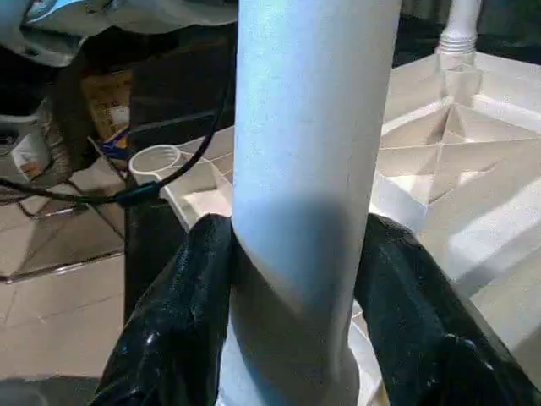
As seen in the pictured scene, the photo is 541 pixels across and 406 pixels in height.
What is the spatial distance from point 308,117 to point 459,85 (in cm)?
44.0

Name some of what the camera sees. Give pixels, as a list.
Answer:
- empty corner socket [156,161]

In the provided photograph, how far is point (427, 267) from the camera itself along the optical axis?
0.248 feet

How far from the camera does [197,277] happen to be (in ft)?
0.235

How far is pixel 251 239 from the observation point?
0.283 ft

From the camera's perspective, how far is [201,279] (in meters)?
0.071

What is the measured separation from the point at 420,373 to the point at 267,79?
6.9cm

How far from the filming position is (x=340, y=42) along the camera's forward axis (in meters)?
0.069

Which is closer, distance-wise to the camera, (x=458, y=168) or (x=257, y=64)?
(x=257, y=64)

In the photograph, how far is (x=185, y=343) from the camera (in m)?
0.060

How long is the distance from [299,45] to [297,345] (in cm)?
7.5

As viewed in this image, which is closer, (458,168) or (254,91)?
(254,91)

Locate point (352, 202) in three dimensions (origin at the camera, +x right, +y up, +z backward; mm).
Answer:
(20, 0, -81)

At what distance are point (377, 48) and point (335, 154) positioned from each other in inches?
0.96

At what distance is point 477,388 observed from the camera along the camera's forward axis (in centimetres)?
5.5

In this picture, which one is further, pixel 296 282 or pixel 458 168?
pixel 458 168

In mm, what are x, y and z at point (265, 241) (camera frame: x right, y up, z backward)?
(-1, -10, -84)

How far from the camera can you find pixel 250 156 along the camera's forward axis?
0.081 m
